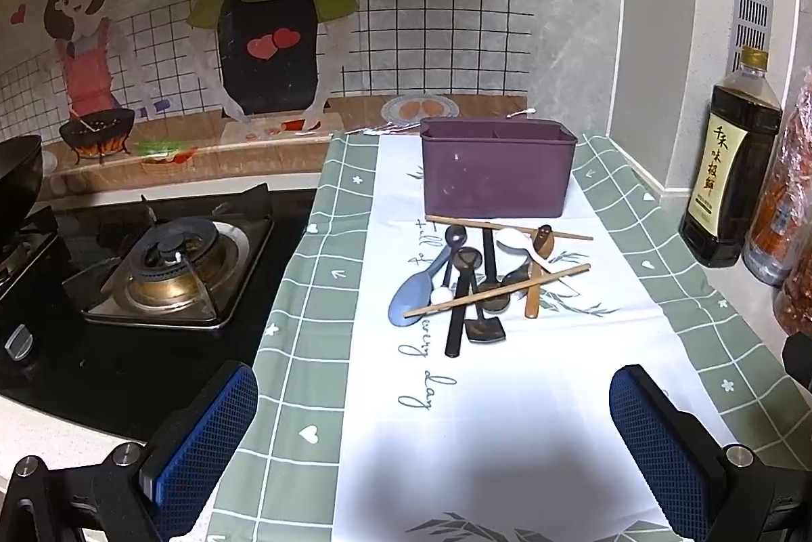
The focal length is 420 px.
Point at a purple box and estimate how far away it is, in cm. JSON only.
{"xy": [492, 167], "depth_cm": 47.7}
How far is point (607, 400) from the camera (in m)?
0.286
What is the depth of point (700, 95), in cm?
41.1
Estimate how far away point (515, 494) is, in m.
0.227
